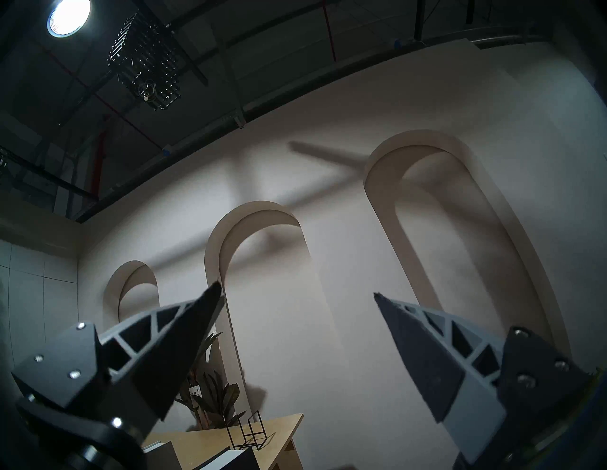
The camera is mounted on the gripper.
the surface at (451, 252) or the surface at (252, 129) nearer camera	surface at (451, 252)
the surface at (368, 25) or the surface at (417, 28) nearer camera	surface at (417, 28)
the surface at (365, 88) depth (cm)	180
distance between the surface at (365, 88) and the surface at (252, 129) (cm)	103
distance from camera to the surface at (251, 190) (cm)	180
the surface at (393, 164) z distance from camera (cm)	173
